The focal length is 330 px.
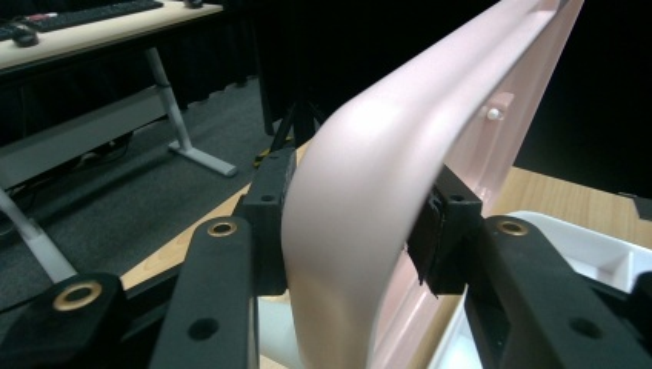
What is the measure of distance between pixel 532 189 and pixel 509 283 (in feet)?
1.555

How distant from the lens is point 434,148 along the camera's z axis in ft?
0.222

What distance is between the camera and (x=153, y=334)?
67 mm

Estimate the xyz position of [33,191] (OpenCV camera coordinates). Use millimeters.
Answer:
(-1453, 33, 1640)

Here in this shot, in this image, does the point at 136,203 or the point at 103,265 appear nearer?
the point at 103,265

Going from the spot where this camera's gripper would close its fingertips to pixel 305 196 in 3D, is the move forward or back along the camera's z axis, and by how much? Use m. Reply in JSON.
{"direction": "back", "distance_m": 0.035}

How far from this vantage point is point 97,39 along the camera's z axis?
3.074 ft

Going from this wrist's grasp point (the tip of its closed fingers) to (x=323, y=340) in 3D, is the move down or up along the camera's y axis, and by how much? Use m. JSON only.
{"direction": "down", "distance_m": 0.044}

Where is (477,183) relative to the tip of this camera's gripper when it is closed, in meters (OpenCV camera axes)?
(0.117, 0.004, 0.161)

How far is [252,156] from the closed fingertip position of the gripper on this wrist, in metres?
1.716

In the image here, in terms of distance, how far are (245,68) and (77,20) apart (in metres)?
1.413

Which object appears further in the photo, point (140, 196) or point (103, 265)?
point (140, 196)

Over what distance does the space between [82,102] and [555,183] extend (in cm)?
193.4

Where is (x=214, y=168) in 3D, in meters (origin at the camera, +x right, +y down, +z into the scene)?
(-0.550, -0.081, 1.643)

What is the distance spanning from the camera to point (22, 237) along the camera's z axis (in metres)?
1.355

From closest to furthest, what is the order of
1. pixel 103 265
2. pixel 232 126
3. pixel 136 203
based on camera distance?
pixel 103 265, pixel 136 203, pixel 232 126

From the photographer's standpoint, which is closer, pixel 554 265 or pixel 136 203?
pixel 554 265

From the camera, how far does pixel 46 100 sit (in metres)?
1.502

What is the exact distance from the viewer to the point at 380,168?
67mm

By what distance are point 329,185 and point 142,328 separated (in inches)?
1.84

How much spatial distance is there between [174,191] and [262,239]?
5.418ft

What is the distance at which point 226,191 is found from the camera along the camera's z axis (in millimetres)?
1557

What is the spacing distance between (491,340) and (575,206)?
467 millimetres

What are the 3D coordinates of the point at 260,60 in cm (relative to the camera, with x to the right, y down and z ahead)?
(-26.6, -50.4, 135.2)

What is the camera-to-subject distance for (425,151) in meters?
0.067

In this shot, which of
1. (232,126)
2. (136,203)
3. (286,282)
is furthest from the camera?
(232,126)

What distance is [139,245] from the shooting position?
4.365 ft
